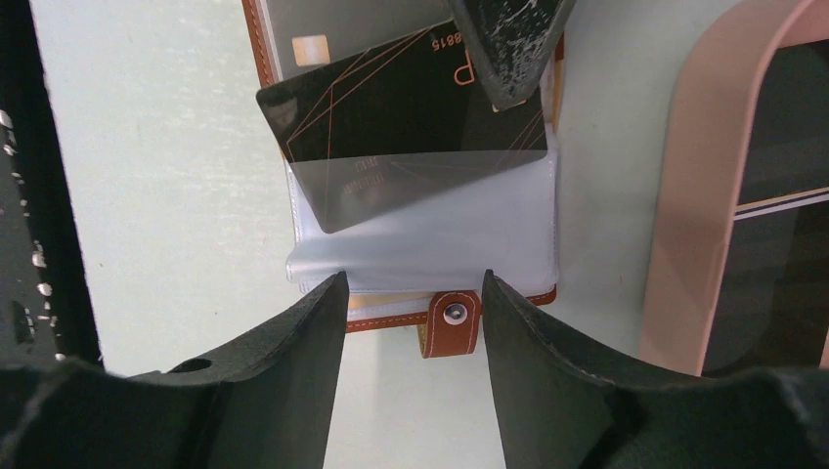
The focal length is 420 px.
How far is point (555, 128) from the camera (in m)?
0.163
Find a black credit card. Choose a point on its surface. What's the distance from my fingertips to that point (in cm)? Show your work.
Where the fingertips would meet: pixel (413, 282), depth: about 14.9 cm
Black credit card: pixel (392, 132), depth: about 13.7 cm
Ahead = object depth - fingertip depth = 13.7 - 14.9 = -1.2 cm
Right of the fingertips: about -0.7 cm
Down from the fingertips: about -5.0 cm
Straight-line distance = sqrt(ahead^2 + right^2 + down^2) = sqrt((-1.2)^2 + (-0.7)^2 + (-5.0)^2) = 5.2 cm
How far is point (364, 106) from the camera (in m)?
0.133
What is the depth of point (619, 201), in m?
0.177
